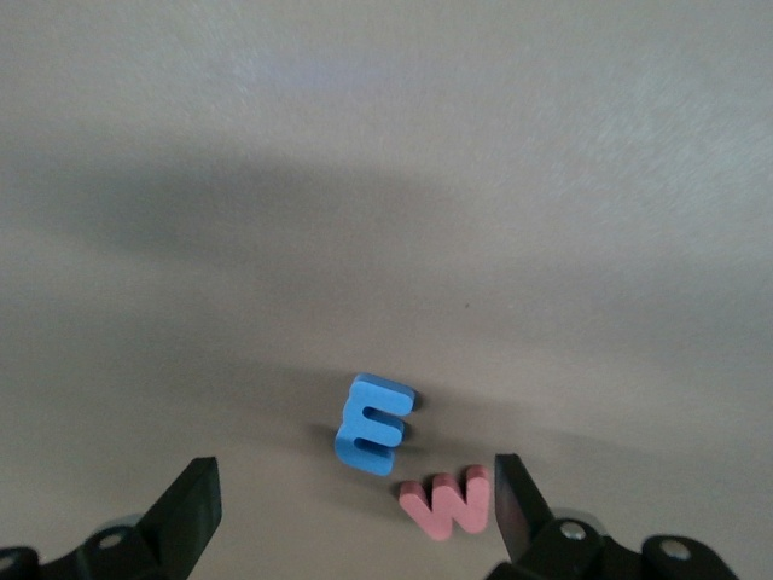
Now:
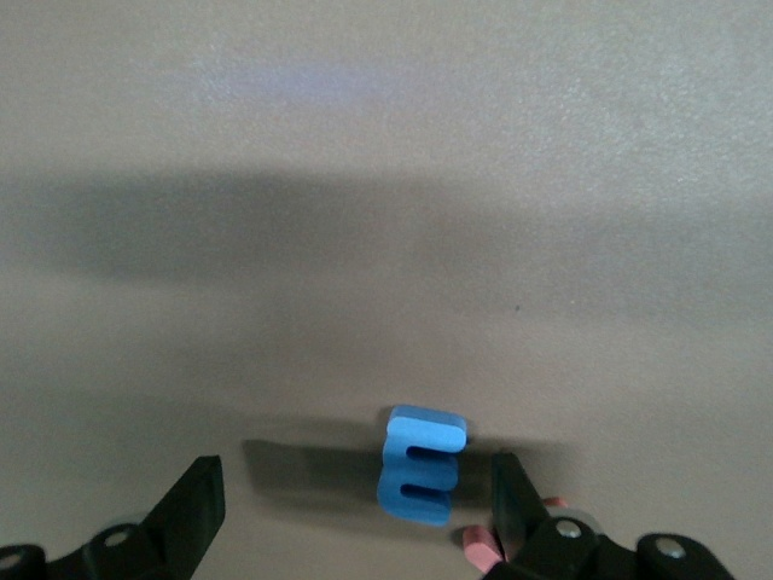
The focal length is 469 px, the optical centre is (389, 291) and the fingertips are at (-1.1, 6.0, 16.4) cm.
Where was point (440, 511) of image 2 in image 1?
[384, 464]
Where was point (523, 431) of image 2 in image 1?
[461, 405]
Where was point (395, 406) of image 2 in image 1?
[359, 373]
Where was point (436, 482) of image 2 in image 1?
[384, 439]
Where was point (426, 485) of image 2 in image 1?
[376, 440]
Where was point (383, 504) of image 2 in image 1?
[338, 452]
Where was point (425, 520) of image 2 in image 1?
[371, 469]
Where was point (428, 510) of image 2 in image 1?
[374, 462]
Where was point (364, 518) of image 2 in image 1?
[320, 463]
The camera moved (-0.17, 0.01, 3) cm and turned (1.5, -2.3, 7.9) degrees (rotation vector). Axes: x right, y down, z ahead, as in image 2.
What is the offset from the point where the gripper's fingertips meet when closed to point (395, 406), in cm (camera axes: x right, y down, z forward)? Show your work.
Same point in image 1: (359, 373)
Lens distortion: small, but the point shifts too little to triangulate reliably
Estimated depth ≈ 14.7 cm
Right of the camera = (x - centre x) × depth / focal length = (395 - 389) × 14.7 / 469 = 0.2 cm
Down from the camera = (y - centre y) × depth / focal length = (406 - 291) × 14.7 / 469 = 3.6 cm
From the fingertips = (right, down, depth) - fingertips = (0.2, 3.6, 14.7) - (-1.1, 6.0, 16.4) = (1.3, -2.4, -1.7) cm
Between the fingers? no
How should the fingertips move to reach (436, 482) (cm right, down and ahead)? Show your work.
Same point in image 1: (384, 439)
Lens distortion: small
Without the rotation = (384, 439) rotated by (-1.5, 2.3, -7.9) degrees = (424, 451)
Shift in y = 451 - 482 = -31 px
Pixels from centre = 451 - 291 = 160 px
Depth = (focal length × move down - pixels from centre × move ahead) / shift = (469 × 0.01 - 160 × 3) / (-31) = (4.69 - 480) / (-31) = -475.31 / (-31) = 15.3 cm
Right of the camera = (x - centre x) × depth / focal length = (436 - 389) × 15.3 / 469 = 1.5 cm
Down from the camera = (y - centre y) × depth / focal length = (482 - 291) × 15.3 / 469 = 6.2 cm
From the fingertips = (right, down, depth) - fingertips = (1.5, 6.2, 15.3) - (-1.1, 6.0, 16.4) = (2.6, 0.2, -1.1) cm
Between the fingers? maybe
